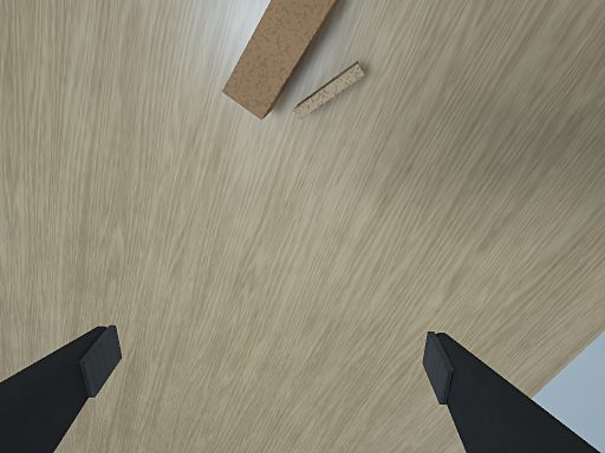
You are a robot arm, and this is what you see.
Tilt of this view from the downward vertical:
28 degrees
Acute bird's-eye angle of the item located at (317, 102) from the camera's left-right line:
35 degrees
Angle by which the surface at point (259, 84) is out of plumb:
90 degrees
